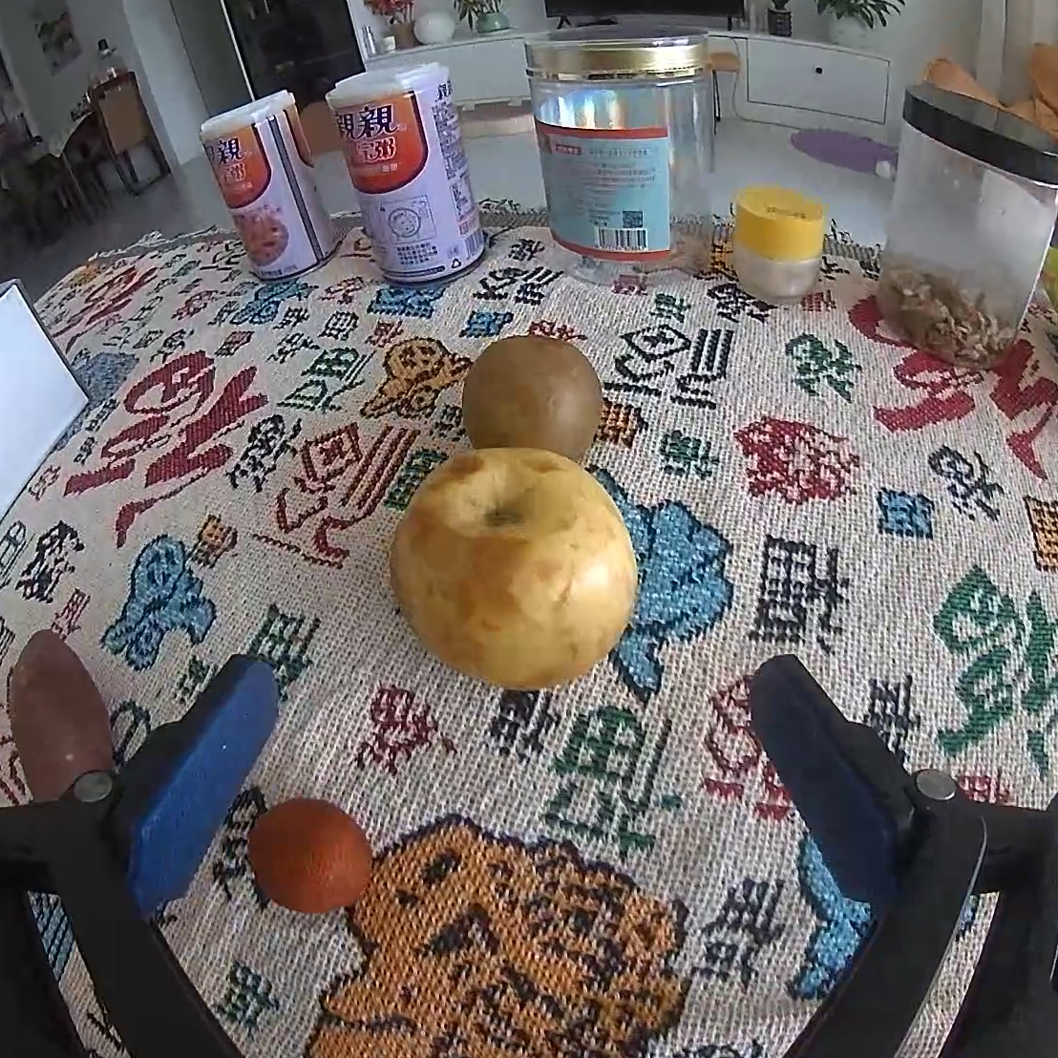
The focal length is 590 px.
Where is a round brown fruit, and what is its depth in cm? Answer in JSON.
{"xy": [529, 401], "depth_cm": 18.7}
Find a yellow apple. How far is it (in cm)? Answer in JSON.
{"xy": [517, 567], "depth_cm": 13.4}
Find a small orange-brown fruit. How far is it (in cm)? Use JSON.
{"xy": [309, 854], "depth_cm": 11.5}
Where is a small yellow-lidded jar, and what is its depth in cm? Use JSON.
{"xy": [777, 239], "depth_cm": 23.7}
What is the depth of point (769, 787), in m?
0.129
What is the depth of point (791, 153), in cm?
162.7
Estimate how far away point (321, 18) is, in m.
2.064
